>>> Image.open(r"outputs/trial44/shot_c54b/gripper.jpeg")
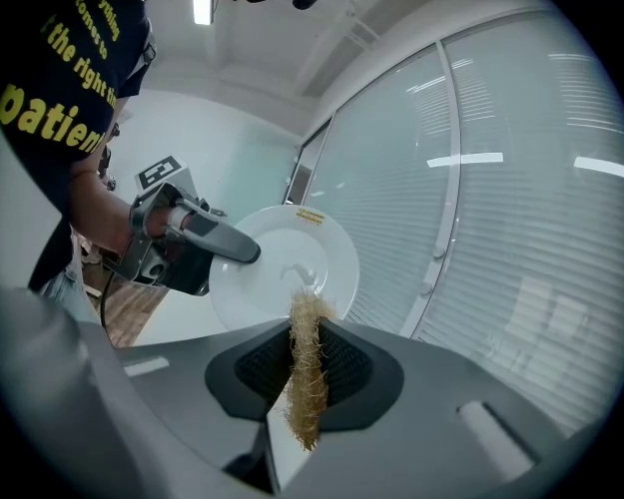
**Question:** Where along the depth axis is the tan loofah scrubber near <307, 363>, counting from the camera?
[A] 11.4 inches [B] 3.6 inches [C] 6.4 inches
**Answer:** B

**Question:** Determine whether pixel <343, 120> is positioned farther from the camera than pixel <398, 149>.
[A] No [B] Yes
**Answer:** B

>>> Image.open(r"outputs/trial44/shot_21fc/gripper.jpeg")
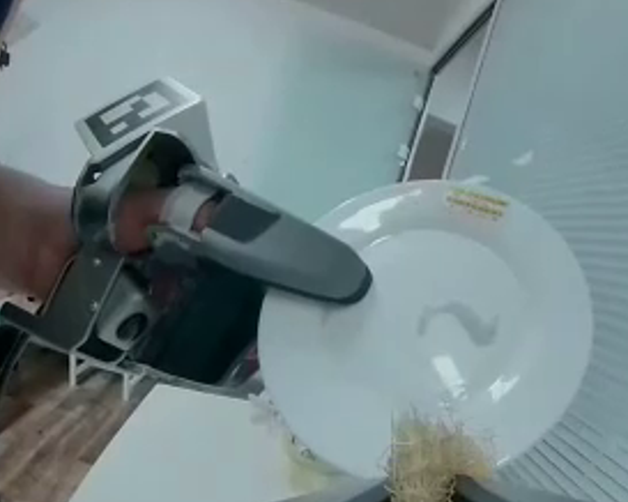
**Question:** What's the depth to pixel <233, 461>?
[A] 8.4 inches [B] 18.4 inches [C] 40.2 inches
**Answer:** B

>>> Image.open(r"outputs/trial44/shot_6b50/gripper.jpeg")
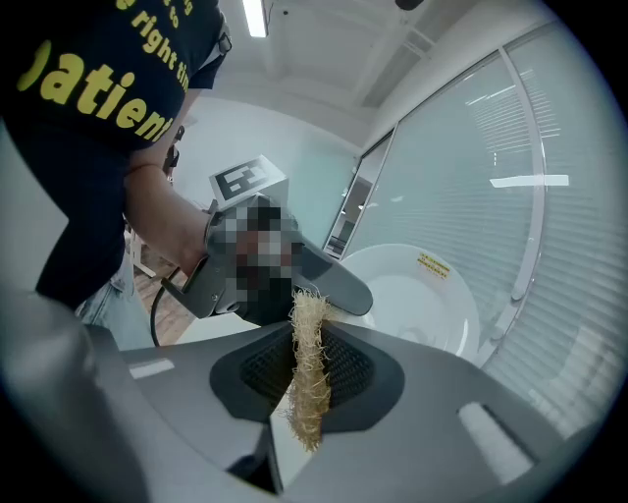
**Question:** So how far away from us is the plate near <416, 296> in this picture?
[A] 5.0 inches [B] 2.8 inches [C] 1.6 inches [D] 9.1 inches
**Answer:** A

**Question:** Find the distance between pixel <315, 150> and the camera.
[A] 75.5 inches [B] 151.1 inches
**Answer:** A

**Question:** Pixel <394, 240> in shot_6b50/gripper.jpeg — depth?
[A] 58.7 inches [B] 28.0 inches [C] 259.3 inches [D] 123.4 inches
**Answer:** B

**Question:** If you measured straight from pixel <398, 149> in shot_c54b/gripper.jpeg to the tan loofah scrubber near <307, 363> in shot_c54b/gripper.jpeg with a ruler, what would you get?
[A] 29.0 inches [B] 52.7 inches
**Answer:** A

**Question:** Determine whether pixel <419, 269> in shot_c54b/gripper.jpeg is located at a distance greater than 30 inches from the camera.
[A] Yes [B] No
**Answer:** B

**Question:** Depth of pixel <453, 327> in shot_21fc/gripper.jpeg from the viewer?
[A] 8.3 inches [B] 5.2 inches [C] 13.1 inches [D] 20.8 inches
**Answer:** B

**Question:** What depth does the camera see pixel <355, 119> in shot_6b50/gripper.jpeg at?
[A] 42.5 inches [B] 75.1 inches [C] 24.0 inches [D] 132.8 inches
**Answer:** B

